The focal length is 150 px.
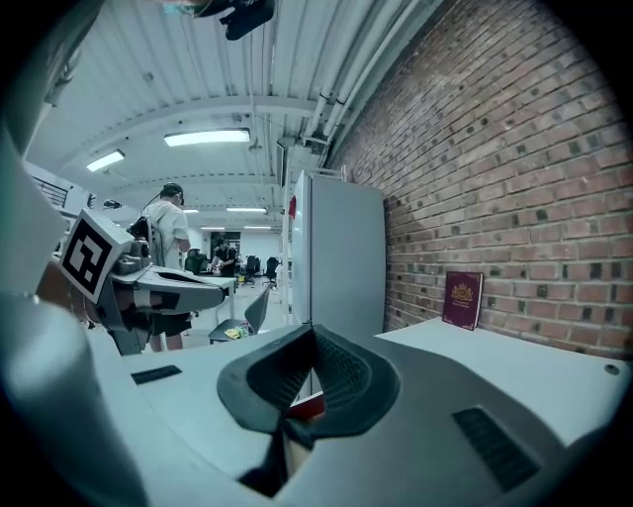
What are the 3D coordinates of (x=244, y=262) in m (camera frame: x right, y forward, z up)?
(-1.869, 3.760, -0.288)

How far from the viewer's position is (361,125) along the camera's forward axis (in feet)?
4.028

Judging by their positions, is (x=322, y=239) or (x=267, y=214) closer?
(x=322, y=239)

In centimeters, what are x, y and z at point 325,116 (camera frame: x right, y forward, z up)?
(12.9, 142.7, 162.2)

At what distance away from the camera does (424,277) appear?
2.261 feet

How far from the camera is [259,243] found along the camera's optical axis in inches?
154.02

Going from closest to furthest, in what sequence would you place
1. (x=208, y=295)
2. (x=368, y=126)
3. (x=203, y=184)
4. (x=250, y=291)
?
(x=208, y=295), (x=368, y=126), (x=203, y=184), (x=250, y=291)

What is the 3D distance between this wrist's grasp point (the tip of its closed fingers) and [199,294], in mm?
131

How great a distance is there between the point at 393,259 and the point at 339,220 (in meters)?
0.461

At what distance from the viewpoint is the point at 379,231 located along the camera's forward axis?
0.913 meters

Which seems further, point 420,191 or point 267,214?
point 267,214

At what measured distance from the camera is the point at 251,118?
1.582 meters

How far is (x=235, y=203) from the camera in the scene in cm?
362.5

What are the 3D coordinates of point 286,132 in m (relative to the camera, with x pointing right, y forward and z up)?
(-0.448, 1.949, 1.869)

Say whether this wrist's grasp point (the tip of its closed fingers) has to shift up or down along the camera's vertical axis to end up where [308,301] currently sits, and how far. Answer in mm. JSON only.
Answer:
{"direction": "down", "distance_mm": 213}

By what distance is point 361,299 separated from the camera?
863 millimetres

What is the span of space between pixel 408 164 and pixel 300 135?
2.012m

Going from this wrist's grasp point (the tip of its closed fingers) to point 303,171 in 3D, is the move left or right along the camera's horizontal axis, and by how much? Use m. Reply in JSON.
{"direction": "left", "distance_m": 0.062}

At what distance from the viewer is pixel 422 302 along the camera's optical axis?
687 mm

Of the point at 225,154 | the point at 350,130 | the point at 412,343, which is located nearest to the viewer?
the point at 412,343

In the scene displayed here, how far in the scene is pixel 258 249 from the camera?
3.900m

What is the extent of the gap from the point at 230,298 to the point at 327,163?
2.459 m

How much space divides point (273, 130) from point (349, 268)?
2.382m

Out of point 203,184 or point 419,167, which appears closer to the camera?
point 419,167

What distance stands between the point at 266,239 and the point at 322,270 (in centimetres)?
347.3

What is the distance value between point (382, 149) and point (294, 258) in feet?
3.592

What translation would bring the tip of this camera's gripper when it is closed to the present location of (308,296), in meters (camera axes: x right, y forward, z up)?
(-0.031, 0.675, -0.185)
